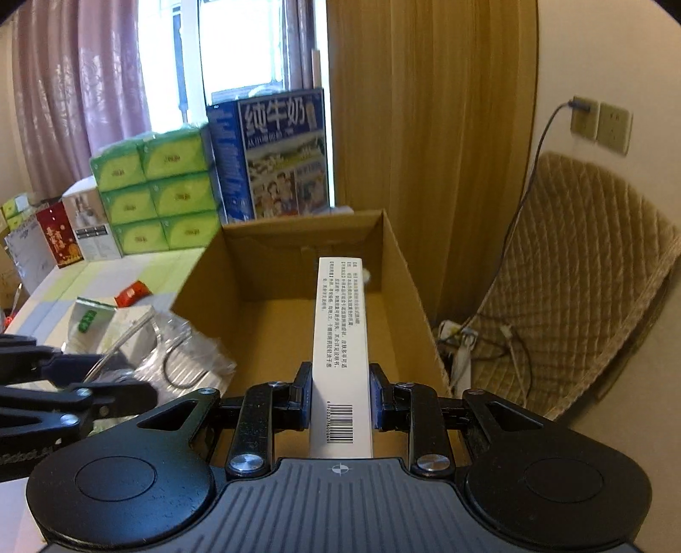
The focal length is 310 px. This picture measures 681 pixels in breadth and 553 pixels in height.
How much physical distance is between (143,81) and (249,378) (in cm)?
154.5

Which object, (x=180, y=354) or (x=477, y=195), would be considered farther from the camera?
(x=477, y=195)

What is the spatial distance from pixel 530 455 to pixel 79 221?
2.688 feet

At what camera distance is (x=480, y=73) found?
1.759ft

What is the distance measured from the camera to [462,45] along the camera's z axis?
496mm

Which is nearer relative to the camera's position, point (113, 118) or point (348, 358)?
point (348, 358)

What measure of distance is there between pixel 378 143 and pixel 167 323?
620mm

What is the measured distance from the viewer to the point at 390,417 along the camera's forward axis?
0.316 feet

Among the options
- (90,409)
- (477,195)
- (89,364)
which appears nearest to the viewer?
(90,409)

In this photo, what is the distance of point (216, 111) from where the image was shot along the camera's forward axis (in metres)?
0.451

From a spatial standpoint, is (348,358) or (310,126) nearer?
(348,358)

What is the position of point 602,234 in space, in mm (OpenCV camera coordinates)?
(464, -107, 413)

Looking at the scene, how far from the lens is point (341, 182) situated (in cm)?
68.6

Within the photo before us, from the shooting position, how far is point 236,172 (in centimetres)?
51.0

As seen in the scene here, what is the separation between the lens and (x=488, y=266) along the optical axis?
874mm

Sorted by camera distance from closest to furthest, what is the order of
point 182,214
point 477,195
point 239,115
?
point 239,115
point 182,214
point 477,195

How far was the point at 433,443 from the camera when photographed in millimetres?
64

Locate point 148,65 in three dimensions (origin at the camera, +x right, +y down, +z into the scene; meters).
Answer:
(-0.932, -1.121, 1.040)

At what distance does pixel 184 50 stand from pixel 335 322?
180.2cm

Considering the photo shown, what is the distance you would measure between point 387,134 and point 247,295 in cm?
45.4

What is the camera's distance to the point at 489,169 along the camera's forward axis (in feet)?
2.259

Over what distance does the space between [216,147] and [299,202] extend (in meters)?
0.211

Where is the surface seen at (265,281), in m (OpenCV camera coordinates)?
(-0.104, -0.018, 0.441)
